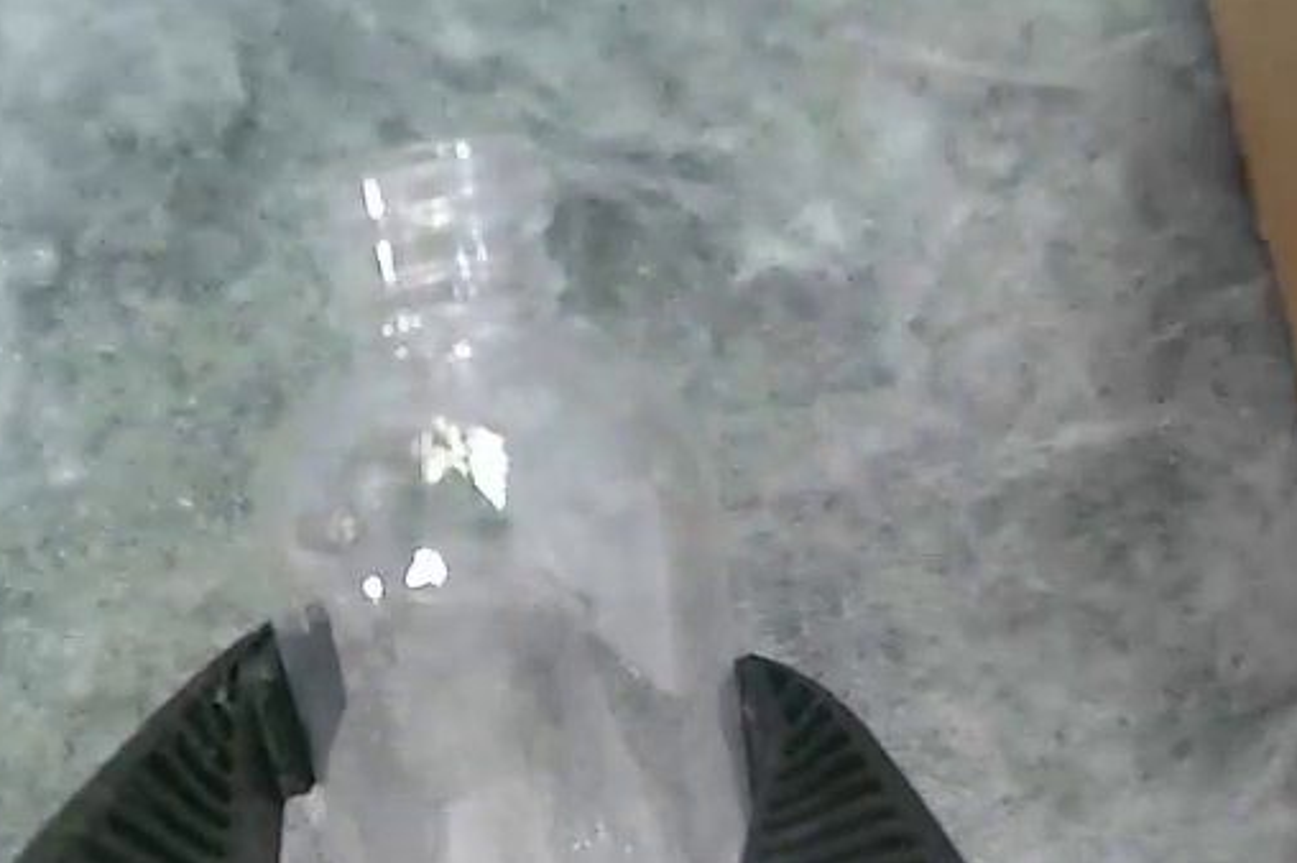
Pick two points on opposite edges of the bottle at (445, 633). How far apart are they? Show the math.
Actual size ≈ 5.7 cm
Edges: (284, 653), (727, 600)
Size in the image = √((727 − 284)² + (653 − 600)²) = 446 px
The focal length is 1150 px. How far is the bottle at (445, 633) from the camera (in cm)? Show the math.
Distance from the camera = focal length × actual size ÷ size in the image = 1150 × 5.7 ÷ 446 = 14.7 cm
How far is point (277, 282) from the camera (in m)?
0.143
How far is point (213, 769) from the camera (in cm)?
10.8
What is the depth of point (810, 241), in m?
0.143
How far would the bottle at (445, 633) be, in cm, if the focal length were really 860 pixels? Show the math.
Distance from the camera = focal length × actual size ÷ size in the image = 860 × 5.7 ÷ 446 = 11.0 cm
